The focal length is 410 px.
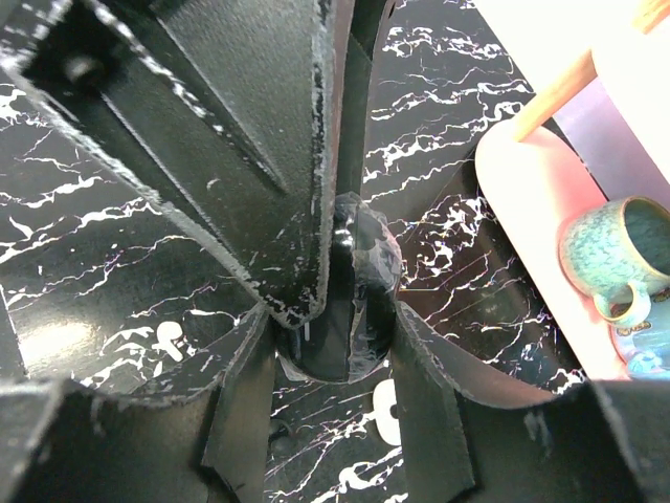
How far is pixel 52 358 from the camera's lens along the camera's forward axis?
29.7cm

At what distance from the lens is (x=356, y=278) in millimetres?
112

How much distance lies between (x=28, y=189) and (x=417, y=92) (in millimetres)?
441

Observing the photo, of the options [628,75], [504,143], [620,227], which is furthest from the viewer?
[504,143]

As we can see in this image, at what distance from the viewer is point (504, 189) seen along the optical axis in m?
0.483

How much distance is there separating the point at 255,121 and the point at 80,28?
33 mm

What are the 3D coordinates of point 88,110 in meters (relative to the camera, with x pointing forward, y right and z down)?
(0.080, -0.050, -0.029)

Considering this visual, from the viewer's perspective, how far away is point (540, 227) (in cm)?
47.3

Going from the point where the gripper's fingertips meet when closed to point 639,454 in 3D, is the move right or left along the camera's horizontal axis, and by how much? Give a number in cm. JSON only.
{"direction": "right", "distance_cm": 2.4}

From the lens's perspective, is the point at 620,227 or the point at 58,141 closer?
the point at 58,141

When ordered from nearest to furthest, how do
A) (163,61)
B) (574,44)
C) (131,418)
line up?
(131,418)
(163,61)
(574,44)

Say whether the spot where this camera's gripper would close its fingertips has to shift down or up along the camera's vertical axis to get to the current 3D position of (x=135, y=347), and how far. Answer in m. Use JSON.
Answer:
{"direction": "down", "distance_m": 0.052}

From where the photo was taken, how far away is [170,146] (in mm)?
86

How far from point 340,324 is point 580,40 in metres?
0.634

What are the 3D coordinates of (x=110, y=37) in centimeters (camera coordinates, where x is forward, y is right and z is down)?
(7.3, -4.1, -3.9)

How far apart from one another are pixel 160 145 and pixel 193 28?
0.94 inches

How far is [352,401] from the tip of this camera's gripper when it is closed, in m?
0.234

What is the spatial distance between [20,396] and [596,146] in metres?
0.692

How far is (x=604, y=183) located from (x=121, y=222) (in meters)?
0.618

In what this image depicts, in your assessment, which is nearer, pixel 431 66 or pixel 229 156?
pixel 229 156

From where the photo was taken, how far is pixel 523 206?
0.480 meters

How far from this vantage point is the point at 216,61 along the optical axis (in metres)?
0.078

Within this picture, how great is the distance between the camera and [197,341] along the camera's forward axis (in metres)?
0.334

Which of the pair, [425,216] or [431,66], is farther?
[431,66]

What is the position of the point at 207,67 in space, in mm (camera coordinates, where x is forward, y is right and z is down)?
(78, -25, -36)

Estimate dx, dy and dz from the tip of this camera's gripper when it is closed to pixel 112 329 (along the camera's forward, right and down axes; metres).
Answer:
(0.167, -0.174, 0.038)

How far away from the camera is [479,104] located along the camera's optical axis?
0.572 metres
